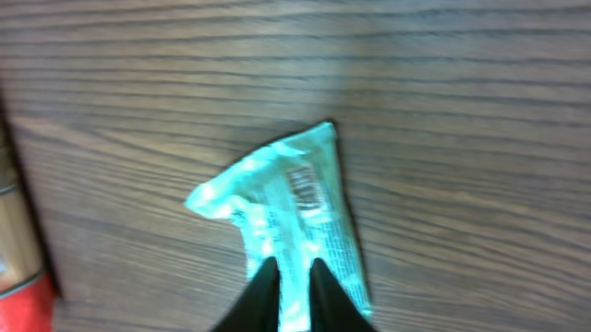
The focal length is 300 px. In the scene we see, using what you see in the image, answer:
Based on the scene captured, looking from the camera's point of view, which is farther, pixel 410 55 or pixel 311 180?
pixel 311 180

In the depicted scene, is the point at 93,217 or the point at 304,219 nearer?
the point at 304,219

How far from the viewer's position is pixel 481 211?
6.39 inches

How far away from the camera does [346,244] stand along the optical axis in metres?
0.180

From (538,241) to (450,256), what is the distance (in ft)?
0.149

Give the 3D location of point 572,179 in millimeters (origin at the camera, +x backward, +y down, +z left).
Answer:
(-147, 7, -139)

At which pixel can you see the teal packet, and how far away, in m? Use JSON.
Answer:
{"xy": [287, 199], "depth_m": 0.172}

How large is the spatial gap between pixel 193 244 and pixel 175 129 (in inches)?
3.29

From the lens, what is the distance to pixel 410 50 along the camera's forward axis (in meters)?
0.141

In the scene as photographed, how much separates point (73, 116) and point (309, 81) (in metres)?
0.155

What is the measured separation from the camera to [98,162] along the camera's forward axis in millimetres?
201

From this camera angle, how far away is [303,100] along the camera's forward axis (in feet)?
0.523

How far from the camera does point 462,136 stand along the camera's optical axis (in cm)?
15.0

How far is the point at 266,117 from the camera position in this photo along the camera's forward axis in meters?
0.167

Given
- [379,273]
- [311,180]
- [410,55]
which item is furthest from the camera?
[379,273]

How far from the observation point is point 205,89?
0.168 meters

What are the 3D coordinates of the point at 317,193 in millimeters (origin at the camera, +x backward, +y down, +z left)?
(-169, 16, -14)

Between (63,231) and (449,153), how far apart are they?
0.913ft
